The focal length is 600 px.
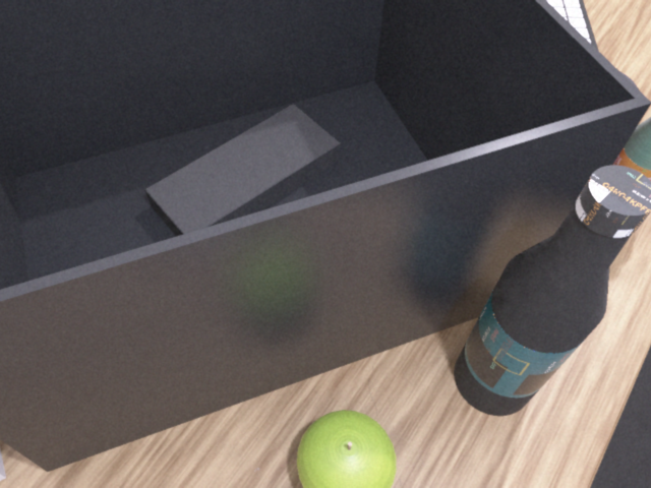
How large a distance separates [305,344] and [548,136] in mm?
204

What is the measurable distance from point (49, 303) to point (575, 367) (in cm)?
39.3

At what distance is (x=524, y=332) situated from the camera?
35.4 cm

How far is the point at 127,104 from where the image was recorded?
55.6 centimetres

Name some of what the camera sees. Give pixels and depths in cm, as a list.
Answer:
- bottle (551,295): 33.0 cm

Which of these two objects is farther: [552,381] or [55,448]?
[552,381]

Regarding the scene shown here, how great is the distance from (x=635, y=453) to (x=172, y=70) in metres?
1.032

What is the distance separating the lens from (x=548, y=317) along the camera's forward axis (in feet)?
1.108

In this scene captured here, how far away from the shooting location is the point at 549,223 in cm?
40.7

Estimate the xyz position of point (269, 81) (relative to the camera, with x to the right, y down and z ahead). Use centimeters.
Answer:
(-5.7, -16.5, 60.3)

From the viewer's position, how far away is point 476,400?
0.449m

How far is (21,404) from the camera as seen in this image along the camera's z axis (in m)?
0.330

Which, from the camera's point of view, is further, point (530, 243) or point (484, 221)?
point (530, 243)

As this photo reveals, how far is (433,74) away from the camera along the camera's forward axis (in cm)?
53.3

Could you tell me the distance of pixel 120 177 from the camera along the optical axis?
0.575 meters

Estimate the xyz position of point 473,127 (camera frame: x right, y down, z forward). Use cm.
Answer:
(12.1, -9.6, 49.8)

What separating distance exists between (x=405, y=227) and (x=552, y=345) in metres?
0.111

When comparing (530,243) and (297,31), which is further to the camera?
(297,31)
